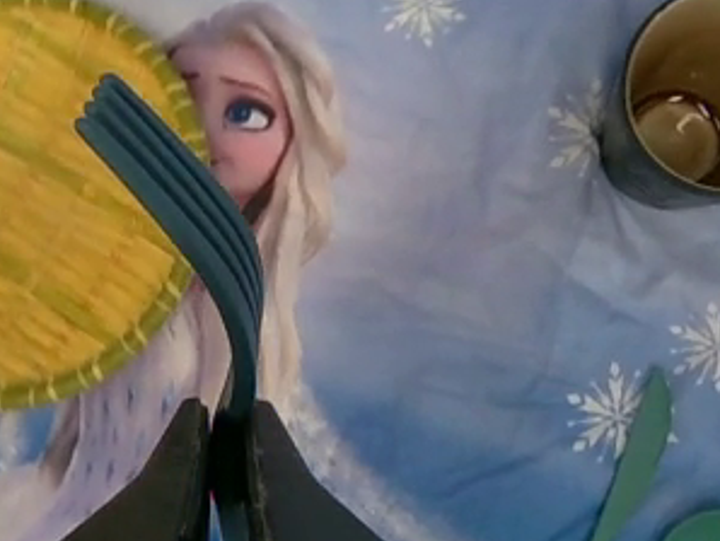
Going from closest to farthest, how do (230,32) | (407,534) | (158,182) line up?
(158,182)
(407,534)
(230,32)

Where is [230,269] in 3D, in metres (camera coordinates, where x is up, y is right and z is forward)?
(0.000, -0.018, 0.132)

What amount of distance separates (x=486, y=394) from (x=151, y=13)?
0.691 feet

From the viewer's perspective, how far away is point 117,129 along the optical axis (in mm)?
121

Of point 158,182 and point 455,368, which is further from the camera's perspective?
point 455,368

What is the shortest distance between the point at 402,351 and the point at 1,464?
17.6cm

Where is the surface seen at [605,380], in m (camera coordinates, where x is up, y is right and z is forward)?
(-0.042, 0.092, 0.374)

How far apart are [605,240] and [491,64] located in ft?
0.27

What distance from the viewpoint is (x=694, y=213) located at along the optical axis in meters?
0.38

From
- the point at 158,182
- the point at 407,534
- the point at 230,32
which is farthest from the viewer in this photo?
the point at 230,32

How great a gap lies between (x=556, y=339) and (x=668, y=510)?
0.08 m

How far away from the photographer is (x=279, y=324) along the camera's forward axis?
381mm

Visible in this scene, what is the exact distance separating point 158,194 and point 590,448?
11.12 inches

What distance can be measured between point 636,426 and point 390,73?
169 mm

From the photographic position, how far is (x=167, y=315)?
367 mm

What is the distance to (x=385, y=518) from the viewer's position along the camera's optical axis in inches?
14.51

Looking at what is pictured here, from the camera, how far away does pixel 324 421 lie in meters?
0.38

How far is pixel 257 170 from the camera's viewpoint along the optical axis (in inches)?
15.37

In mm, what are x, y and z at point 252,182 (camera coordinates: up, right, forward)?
(36, -45, 390)

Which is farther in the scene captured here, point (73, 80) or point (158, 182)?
point (73, 80)

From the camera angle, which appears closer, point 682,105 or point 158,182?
point 158,182

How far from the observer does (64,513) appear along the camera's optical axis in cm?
38.2

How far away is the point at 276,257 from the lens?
0.39 metres
